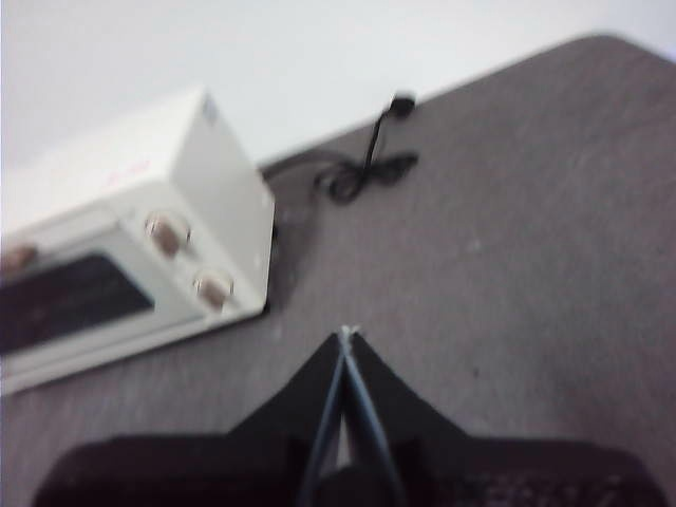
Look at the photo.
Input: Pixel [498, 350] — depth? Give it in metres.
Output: Close to 0.392 metres.
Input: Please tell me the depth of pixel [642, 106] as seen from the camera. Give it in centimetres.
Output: Pixel [642, 106] sits about 55.6 centimetres away.
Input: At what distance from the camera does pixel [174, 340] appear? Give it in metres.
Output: Its depth is about 0.538 metres.
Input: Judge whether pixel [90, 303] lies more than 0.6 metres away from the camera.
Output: Nope.
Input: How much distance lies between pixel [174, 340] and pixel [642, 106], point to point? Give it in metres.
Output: Looks like 0.602 metres.
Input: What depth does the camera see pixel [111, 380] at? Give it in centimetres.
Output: It's 52.7 centimetres away.
